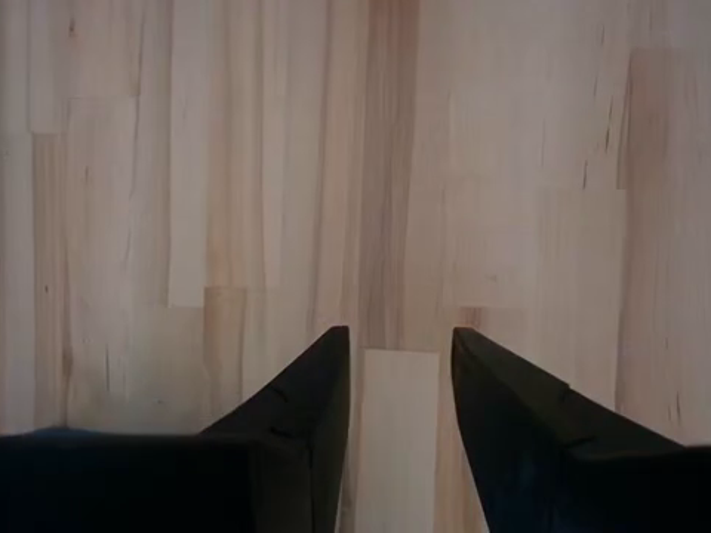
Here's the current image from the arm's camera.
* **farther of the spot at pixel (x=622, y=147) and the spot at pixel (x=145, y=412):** the spot at pixel (x=145, y=412)
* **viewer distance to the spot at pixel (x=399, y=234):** 10.5 in
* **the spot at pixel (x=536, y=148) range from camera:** 10.0 in
